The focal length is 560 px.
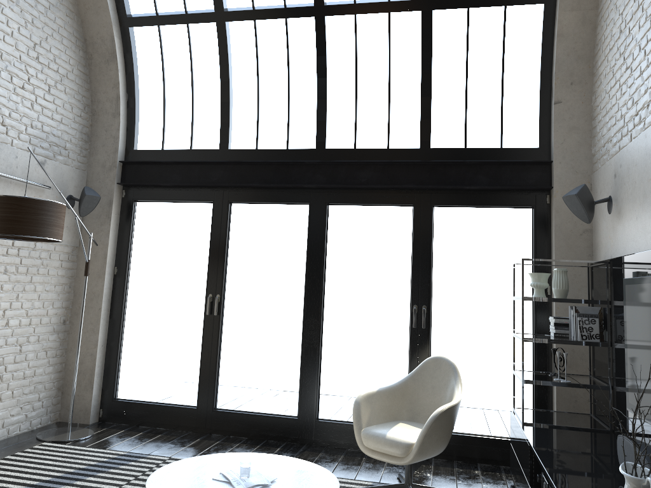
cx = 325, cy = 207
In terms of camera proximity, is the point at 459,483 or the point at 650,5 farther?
the point at 459,483

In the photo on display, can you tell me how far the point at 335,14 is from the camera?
5.36 meters

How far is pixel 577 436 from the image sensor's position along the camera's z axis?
3.62m

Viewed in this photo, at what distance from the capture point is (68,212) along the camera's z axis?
18.5ft

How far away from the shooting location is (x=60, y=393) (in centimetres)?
557

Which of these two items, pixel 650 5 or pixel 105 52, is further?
pixel 105 52

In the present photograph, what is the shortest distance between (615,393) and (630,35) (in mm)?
2450

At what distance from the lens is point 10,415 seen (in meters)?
4.94

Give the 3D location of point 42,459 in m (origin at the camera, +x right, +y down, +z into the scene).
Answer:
(-2.17, 1.94, 4.33)

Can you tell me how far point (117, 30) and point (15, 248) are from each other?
2417 mm

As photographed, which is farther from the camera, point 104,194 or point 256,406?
point 256,406

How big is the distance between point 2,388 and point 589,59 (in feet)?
19.1

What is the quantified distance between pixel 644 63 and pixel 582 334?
73.6 inches

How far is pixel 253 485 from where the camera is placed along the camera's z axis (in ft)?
10.1

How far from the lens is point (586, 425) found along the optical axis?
3931 mm

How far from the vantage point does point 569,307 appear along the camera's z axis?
4226 millimetres

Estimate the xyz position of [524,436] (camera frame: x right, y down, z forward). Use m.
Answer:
(1.29, 1.48, 3.63)

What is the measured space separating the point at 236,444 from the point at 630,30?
4.59 m

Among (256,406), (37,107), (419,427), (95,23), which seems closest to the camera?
(419,427)

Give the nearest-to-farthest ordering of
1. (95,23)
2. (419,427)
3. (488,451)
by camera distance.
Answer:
(419,427), (488,451), (95,23)

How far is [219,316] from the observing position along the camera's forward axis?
5.51 m

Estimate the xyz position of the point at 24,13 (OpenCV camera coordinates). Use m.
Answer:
(-2.67, -1.72, 5.00)

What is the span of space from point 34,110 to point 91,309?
2005 mm
